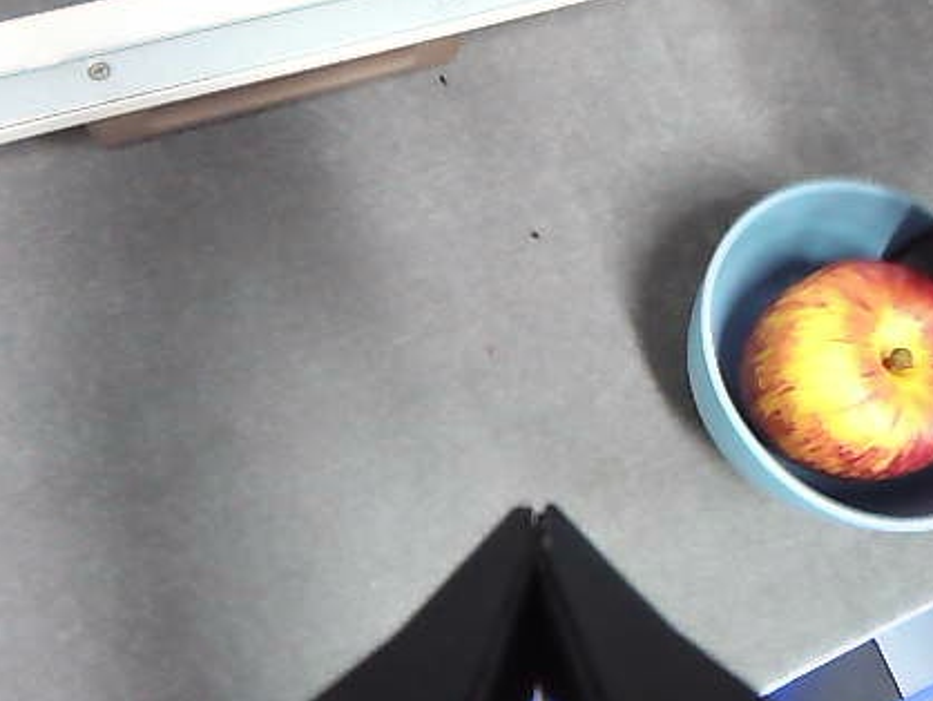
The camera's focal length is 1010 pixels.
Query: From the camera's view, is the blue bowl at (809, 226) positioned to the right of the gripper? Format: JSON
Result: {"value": true}
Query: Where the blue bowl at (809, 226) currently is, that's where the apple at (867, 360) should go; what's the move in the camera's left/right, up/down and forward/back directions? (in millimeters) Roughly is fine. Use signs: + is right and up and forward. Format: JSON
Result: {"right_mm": -9, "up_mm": 46, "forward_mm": 34}
